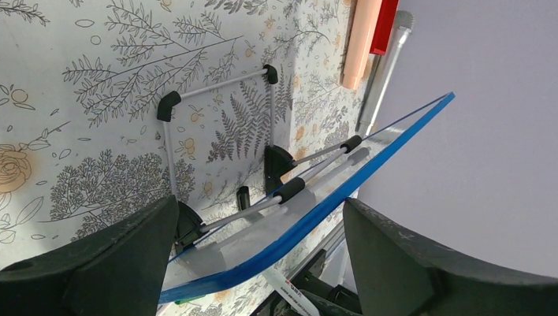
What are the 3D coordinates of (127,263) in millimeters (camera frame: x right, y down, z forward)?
(-43, 30, 93)

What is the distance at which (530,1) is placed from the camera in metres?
0.592

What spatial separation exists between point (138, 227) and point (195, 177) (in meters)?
0.225

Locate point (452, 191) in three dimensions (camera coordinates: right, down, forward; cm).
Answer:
(38.3, 7.3, 76.3)

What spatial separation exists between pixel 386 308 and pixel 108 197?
0.218m

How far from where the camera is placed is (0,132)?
176mm

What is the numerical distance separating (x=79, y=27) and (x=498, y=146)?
0.741 metres

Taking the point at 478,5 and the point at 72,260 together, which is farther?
the point at 478,5

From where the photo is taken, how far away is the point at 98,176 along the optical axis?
0.234 meters

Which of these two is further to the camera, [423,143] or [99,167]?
[423,143]

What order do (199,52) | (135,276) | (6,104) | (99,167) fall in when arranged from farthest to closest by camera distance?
(199,52), (99,167), (6,104), (135,276)

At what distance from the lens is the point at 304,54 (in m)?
0.427

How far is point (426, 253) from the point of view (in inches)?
3.39

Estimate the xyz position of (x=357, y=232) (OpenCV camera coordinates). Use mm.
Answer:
(29, 28, 128)

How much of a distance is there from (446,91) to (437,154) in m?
0.138

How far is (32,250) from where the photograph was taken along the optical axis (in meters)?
0.209

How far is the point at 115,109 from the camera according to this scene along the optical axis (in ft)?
0.755

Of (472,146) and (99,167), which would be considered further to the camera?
(472,146)

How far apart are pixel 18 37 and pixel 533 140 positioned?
2.561 ft

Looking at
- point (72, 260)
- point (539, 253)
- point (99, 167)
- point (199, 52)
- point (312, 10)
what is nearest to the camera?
point (72, 260)

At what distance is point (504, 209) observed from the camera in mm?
719

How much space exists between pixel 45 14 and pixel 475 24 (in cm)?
69.8

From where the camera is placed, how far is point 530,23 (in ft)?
1.971
